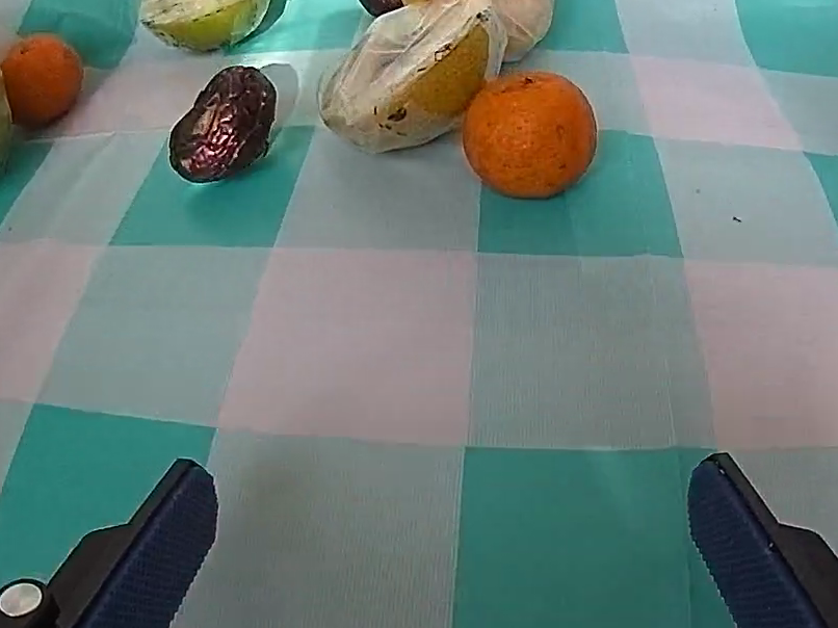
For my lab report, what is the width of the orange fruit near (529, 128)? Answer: about 3.7 cm
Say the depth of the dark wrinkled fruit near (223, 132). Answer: about 17.7 cm
